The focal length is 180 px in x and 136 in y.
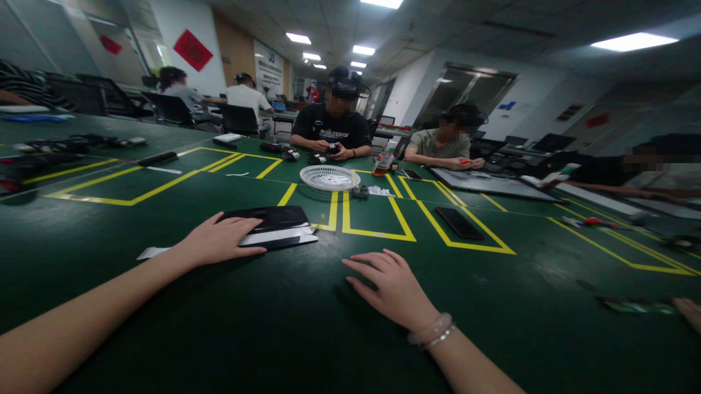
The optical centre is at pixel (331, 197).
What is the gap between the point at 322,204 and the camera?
0.54 metres

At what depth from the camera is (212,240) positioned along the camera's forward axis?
283mm

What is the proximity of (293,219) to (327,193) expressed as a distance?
208 millimetres

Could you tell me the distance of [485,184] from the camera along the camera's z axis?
0.90 m

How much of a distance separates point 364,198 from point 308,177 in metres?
0.22

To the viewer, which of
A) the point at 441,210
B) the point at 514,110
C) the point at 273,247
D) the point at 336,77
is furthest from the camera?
the point at 514,110

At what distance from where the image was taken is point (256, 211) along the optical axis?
0.43 meters

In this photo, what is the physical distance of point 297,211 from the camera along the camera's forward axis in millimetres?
483

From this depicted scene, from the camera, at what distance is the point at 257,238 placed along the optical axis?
1.210 ft

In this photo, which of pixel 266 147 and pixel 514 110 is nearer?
pixel 266 147

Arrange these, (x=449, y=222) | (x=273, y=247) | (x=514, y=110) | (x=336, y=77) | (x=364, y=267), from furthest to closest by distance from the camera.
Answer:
(x=514, y=110) > (x=336, y=77) > (x=449, y=222) > (x=273, y=247) > (x=364, y=267)

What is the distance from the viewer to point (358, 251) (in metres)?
0.39

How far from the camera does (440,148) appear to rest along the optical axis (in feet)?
4.31

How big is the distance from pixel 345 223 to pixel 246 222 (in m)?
0.24

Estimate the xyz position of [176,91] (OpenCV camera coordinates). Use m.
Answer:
(-1.786, -1.624, 2.020)

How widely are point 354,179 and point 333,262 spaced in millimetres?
414

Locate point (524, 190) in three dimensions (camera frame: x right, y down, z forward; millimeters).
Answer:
(1031, -46, 936)

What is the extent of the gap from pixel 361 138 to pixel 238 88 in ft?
6.48

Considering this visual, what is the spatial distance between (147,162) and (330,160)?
71.8cm

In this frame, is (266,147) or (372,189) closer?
(372,189)

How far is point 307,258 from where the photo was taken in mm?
354

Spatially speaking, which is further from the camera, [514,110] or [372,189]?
[514,110]

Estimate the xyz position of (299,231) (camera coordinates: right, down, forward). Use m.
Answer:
(-0.075, 0.107, 0.409)
